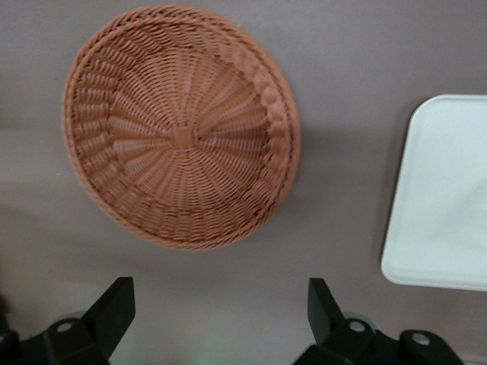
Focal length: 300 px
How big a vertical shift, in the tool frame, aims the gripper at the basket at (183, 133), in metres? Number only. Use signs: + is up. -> +0.083
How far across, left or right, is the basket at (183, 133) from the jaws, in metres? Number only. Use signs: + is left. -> +0.067
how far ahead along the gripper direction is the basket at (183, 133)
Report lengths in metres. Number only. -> 0.240
